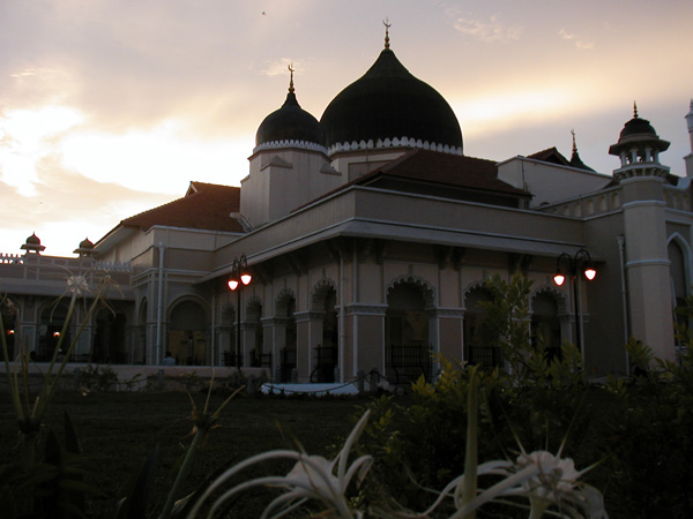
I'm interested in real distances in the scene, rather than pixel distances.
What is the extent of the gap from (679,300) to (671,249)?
1602 millimetres

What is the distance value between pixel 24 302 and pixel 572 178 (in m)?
21.0

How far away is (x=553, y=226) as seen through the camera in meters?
22.2

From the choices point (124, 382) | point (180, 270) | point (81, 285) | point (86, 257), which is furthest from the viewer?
point (86, 257)

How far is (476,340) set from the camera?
85.0 feet

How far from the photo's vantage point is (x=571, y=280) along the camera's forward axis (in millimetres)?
22109

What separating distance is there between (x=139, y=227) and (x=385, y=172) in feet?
44.2

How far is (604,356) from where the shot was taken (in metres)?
21.2

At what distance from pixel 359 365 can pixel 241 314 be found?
8.02 meters

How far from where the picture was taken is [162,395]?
1625cm

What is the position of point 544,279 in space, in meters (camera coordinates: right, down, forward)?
(6.04, 0.62, 21.97)

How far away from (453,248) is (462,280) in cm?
106

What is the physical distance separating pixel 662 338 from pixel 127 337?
2051 centimetres

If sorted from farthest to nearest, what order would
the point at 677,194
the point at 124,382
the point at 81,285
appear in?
1. the point at 677,194
2. the point at 124,382
3. the point at 81,285

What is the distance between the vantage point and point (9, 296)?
26.5m

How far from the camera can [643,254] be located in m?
20.1

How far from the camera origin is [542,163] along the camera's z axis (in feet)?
80.7

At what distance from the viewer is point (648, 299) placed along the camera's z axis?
19.9 m

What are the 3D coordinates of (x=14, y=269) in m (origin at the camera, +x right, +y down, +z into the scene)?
(-12.85, 0.38, 27.89)

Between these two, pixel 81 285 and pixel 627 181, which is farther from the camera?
pixel 627 181

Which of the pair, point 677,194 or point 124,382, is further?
point 677,194

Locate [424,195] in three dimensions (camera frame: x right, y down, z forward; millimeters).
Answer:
(2212, -1819, 20453)

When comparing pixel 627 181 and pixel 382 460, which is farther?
pixel 627 181
